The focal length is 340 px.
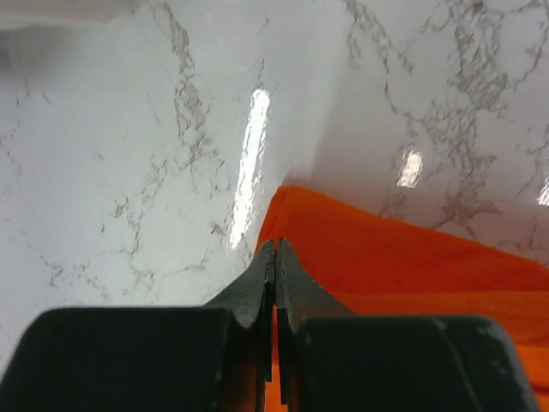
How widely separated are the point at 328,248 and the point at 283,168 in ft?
0.182

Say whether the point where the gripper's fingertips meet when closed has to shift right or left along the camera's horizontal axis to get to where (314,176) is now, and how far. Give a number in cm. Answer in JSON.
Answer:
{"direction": "right", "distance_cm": 2.3}

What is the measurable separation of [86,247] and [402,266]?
224 mm

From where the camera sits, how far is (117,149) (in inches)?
8.56

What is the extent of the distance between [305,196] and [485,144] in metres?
0.105

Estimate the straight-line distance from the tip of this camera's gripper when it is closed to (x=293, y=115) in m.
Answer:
0.085

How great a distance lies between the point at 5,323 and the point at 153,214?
194 millimetres

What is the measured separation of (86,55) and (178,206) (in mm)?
105

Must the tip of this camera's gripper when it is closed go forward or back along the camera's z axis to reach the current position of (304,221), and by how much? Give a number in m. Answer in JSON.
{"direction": "forward", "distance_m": 0.057}

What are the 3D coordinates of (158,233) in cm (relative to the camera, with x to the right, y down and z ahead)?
(-8.6, 1.8, 23.7)

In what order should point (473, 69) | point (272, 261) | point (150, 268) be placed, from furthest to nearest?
point (150, 268) → point (473, 69) → point (272, 261)

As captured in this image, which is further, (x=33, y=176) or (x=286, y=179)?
(x=33, y=176)

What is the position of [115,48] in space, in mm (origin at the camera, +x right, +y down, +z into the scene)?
(-96, -92, 194)

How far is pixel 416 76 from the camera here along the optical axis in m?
0.179

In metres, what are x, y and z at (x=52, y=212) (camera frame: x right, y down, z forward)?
(-0.165, 0.004, 0.243)

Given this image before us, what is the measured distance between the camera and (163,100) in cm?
20.2

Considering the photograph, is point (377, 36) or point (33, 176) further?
point (33, 176)

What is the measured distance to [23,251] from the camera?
0.260 metres

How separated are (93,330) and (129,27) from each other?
204 mm

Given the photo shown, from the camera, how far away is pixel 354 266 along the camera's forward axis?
0.655 feet

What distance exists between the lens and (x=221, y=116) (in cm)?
20.0

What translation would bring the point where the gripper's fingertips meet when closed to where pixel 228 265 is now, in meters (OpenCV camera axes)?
(-0.034, 0.023, 0.090)

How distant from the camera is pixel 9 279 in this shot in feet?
0.899

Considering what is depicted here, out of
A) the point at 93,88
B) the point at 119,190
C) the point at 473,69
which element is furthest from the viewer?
the point at 119,190

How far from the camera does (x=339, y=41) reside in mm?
177

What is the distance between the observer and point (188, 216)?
22.9 centimetres
